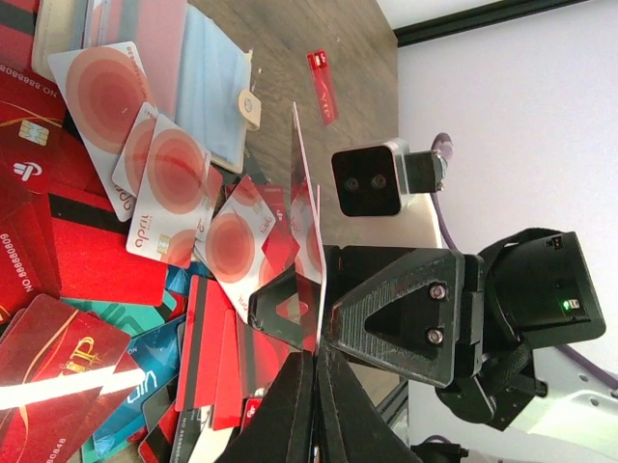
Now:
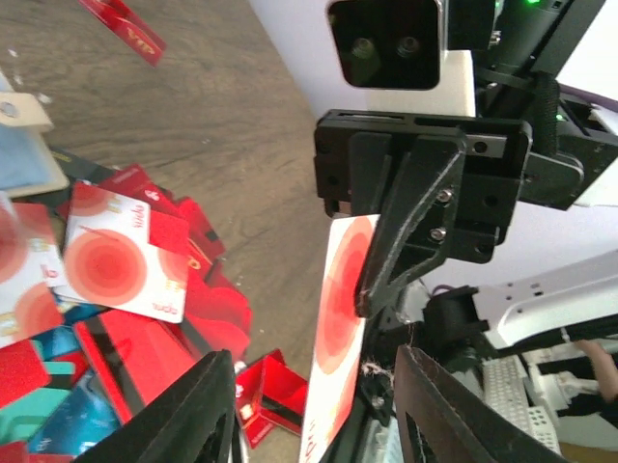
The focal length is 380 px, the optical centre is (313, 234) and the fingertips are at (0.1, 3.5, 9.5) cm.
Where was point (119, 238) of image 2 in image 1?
[247, 232]
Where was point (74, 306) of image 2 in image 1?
[196, 261]
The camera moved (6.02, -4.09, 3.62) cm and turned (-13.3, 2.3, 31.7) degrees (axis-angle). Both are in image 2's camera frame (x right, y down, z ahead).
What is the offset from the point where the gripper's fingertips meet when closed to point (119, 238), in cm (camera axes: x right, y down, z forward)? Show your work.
In image 1: (247, 232)
Lens distortion: small
Without the rotation = (247, 232) rotated by (13.3, -2.3, -31.7) degrees = (215, 187)
Shift in x = 215 - 119 = 96 px
Pixels from centre = 215 - 313 = -98 px
Depth = (focal length * move right - pixels from centre * move ahead) / shift = (380 * 6.02 - (-98) * 3.62) / 96 = (2287.6 - (-354.76)) / 96 = 2642.36 / 96 = 27.5 cm
Right of the camera ~ -14.2 cm
Down from the camera ~ 0.3 cm
Offset = (right, down, depth) - fingertips = (-14.2, 0.3, 27.5) - (0.1, 3.5, 9.5) = (-14.3, -3.2, 18.0) cm
Between the fingers? no
